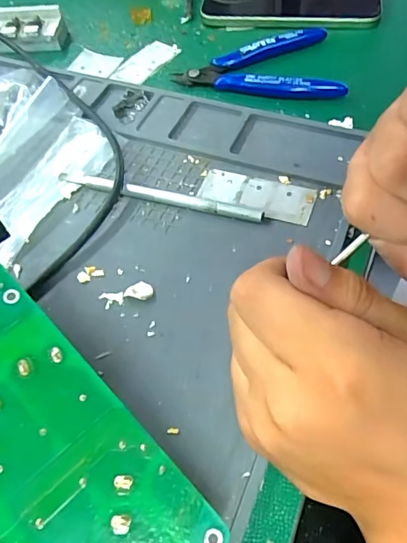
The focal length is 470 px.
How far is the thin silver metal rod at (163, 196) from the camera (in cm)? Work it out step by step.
Edges: (62, 176), (263, 218)
Physical size across the line of sight ≈ 12.3 cm
Size in pixels = √((263 - 62)² + (218 - 176)²) = 205 px
Distance = focal length × physical size / size in pixels = 470 × 12.3 / 205 = 28.2 cm
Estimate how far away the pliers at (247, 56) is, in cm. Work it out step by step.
Edges: (178, 81), (342, 82)
Physical size across the line of sight ≈ 12.2 cm
Size in pixels = √((342 - 178)² + (82 - 81)²) = 164 px
Distance = focal length × physical size / size in pixels = 470 × 12.2 / 164 = 35.0 cm
